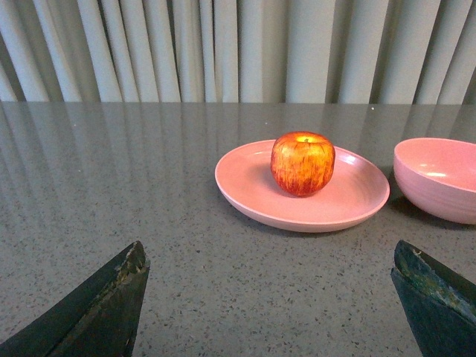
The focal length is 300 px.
The gap from the gripper tips to the bowl at <433, 167> is around 352 millimetres.
The round red-and-yellow apple at <303, 155> lies roughly 205 millimetres from the fingertips.
In the pointing direction, the distance still to close between the jaws and the plate at <355, 193> is 204 millimetres.
The side offset from the fingertips to the plate at <355, 193> works out to 124 millimetres to the right.
